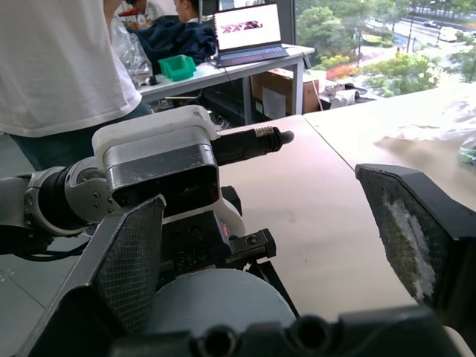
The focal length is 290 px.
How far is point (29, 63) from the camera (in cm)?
66.9
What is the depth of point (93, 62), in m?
0.753
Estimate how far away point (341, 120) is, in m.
0.613
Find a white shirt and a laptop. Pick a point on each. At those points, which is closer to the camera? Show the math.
White shirt: at (65, 82), depth ≈ 71.7 cm
Laptop: at (248, 35), depth ≈ 135.6 cm
Compare the depths: 71.7 < 135.6
Closer to the camera: white shirt
